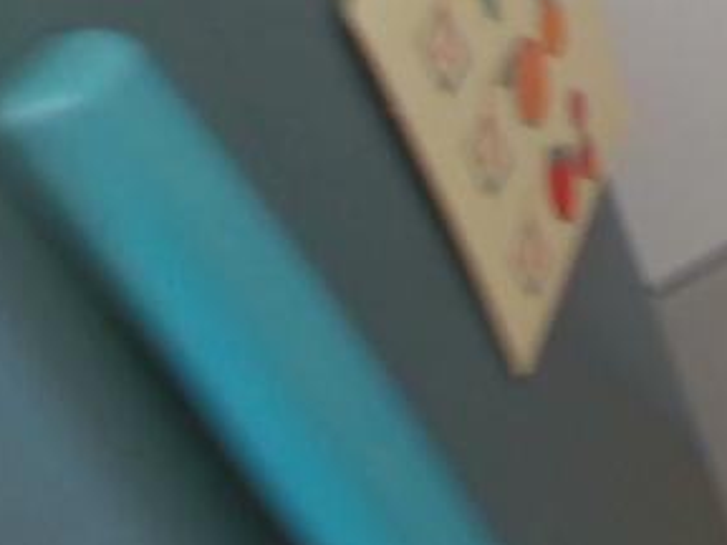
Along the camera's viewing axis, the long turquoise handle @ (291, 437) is 174 millimetres out.
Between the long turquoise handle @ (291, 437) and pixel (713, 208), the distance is 382 millimetres.
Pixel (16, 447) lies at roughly 164 millimetres from the camera.
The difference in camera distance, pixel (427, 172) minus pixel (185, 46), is 56 millimetres.
